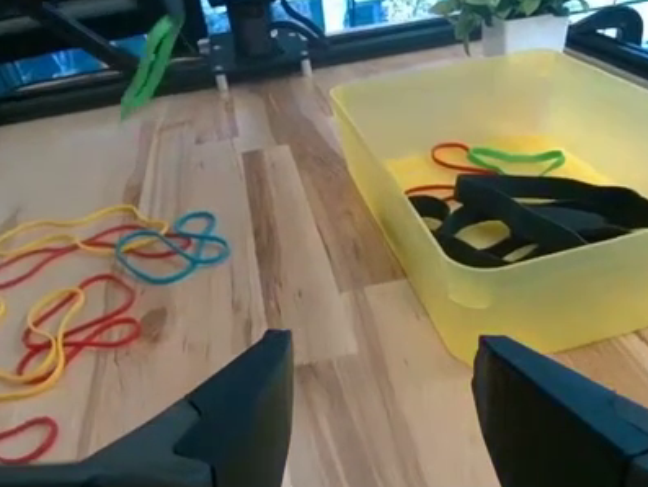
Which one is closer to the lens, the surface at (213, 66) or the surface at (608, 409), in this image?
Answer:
Going with the surface at (608, 409).
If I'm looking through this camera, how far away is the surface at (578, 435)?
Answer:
It's roughly 2.6 in from the lens.
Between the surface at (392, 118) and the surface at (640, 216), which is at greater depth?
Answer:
The surface at (392, 118) is further.
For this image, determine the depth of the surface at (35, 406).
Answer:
I'd estimate 10.3 in.
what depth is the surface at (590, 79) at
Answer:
It's about 15.0 in away.
